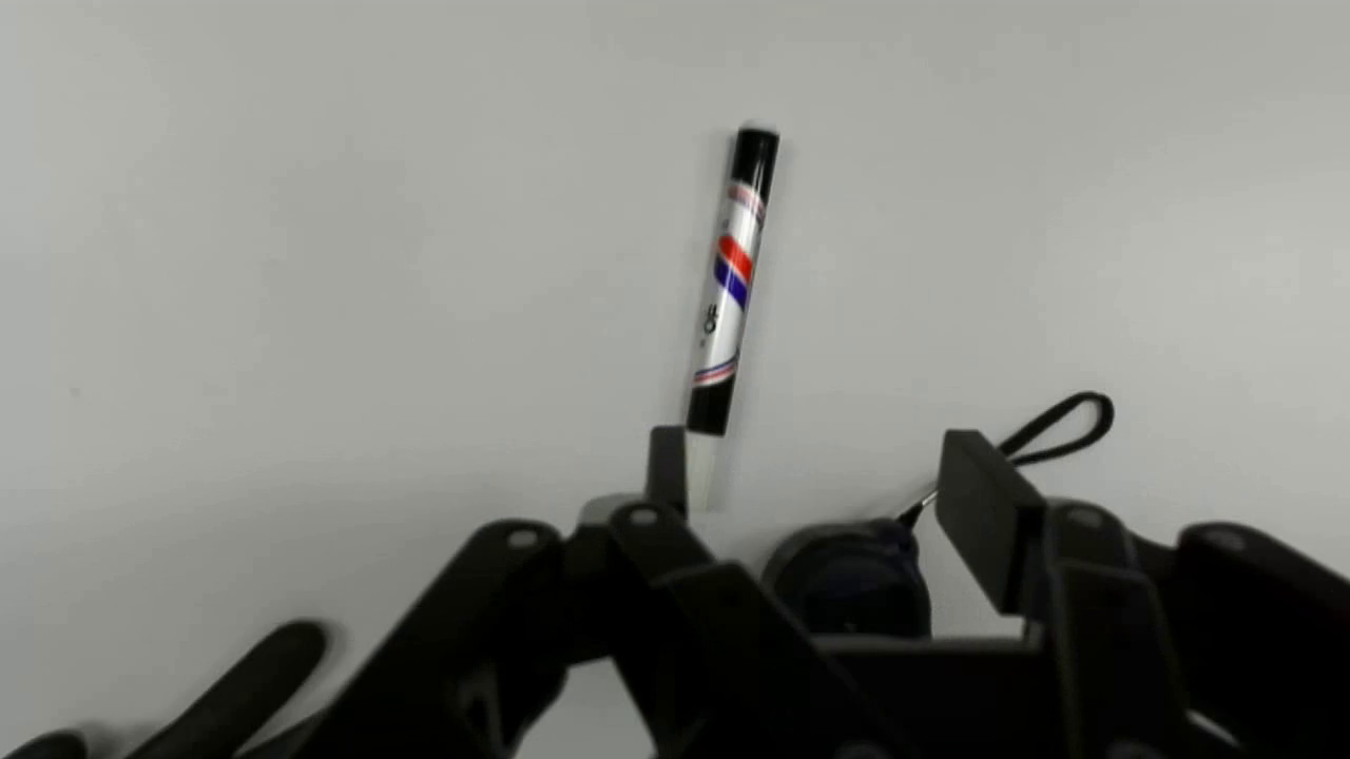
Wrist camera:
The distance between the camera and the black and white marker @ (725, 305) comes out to 0.286 meters.
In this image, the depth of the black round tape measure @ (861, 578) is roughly 0.270 meters.
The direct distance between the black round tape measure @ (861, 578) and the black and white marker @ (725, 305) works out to 0.109 meters.
